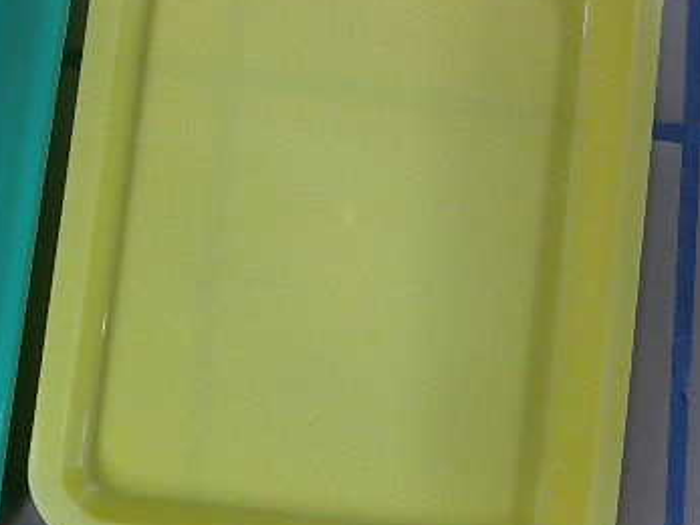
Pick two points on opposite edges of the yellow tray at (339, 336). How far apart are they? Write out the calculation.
Physical span: about 26.0 cm
Edge pixels: (69, 185), (637, 244)
Span in pixels = sqrt((637 - 69)^2 + (244 - 185)^2) = 571 px
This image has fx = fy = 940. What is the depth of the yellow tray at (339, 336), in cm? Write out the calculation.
Depth = focal length * physical span / span in pixels = 940 * 26.0 / 571 = 42.8 cm
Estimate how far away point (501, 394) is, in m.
0.450
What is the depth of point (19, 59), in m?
0.427
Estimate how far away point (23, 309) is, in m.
0.407
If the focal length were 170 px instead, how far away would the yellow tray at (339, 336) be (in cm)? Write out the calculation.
Depth = focal length * physical span / span in pixels = 170 * 26.0 / 571 = 7.7 cm
